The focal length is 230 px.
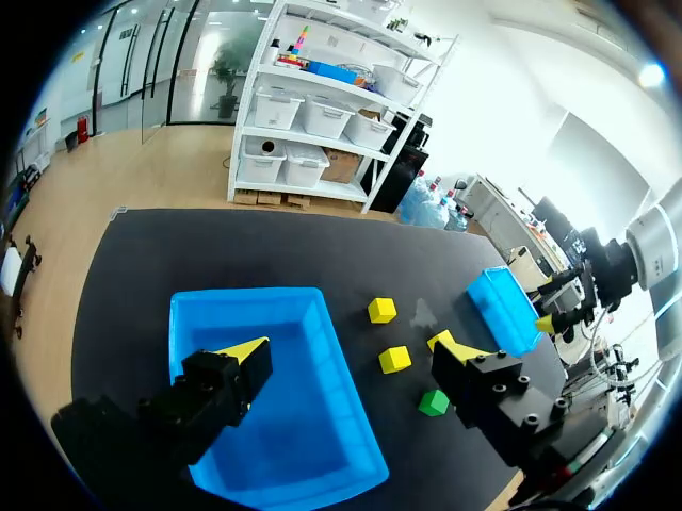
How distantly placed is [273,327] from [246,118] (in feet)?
4.644

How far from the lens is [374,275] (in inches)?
16.19

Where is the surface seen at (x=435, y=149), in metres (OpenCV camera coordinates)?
(1.014, -1.339, 2.347)

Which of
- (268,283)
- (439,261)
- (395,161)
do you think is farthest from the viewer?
(395,161)

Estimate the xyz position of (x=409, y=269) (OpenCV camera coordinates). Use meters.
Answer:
(0.123, 0.020, 0.463)

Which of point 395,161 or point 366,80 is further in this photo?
point 395,161

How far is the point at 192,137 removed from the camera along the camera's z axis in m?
1.754

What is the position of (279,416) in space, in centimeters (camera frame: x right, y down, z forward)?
(-8.0, 17.5, 19.7)

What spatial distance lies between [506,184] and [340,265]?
12.695ft

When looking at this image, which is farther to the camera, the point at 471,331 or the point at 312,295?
the point at 471,331

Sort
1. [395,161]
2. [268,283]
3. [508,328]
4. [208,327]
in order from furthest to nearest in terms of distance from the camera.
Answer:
1. [395,161]
2. [508,328]
3. [268,283]
4. [208,327]

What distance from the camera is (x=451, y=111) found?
78.29 inches

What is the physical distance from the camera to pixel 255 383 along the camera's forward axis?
8.9cm

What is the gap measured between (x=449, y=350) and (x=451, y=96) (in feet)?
9.153

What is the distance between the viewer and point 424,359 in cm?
32.7

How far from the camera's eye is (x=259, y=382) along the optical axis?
3.75 inches

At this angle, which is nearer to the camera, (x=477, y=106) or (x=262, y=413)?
(x=262, y=413)

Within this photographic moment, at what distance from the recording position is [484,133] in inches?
89.05

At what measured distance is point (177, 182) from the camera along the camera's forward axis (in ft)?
4.228

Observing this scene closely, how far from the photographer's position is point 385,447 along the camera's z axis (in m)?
0.210

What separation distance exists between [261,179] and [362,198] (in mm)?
806

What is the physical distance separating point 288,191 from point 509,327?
58.89 inches

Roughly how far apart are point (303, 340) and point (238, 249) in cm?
17.7
